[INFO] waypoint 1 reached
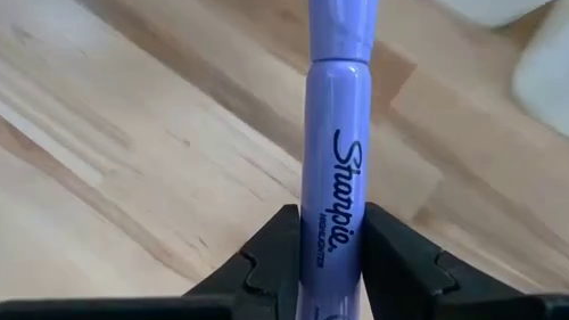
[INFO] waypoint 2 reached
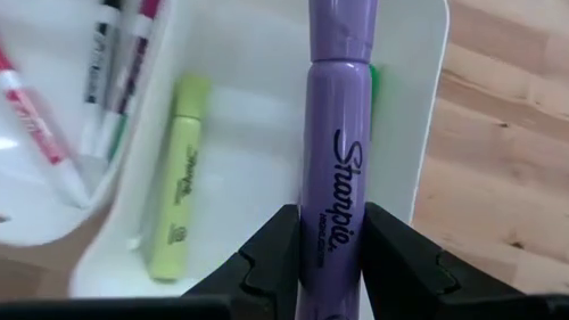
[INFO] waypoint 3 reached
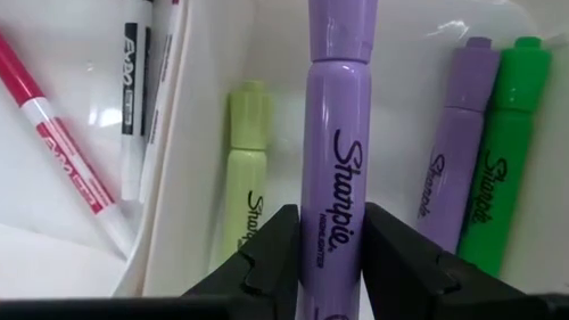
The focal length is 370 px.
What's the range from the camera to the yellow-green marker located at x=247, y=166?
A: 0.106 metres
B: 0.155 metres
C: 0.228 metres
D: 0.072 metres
B
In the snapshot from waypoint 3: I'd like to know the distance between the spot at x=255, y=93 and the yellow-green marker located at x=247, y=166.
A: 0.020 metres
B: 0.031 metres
B
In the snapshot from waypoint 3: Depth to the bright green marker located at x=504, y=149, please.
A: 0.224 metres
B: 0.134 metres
B
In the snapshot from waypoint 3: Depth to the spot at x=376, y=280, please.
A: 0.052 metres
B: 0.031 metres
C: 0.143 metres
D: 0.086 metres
D
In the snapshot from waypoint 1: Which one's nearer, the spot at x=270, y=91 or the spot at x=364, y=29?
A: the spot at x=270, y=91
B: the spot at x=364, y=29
B
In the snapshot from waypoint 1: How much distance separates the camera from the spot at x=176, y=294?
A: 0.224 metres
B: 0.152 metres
A
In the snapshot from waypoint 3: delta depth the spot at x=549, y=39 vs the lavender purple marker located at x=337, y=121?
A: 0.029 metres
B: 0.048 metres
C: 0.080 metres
B
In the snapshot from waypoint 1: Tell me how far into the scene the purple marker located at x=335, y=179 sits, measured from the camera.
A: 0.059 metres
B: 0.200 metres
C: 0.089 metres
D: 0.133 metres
C
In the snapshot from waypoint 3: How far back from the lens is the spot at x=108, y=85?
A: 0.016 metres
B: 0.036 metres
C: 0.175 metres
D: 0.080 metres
C
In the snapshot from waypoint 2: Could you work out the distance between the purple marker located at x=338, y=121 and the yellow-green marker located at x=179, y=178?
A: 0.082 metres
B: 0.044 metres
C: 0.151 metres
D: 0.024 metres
C
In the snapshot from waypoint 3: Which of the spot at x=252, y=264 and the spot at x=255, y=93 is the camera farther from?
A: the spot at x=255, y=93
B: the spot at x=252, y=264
A
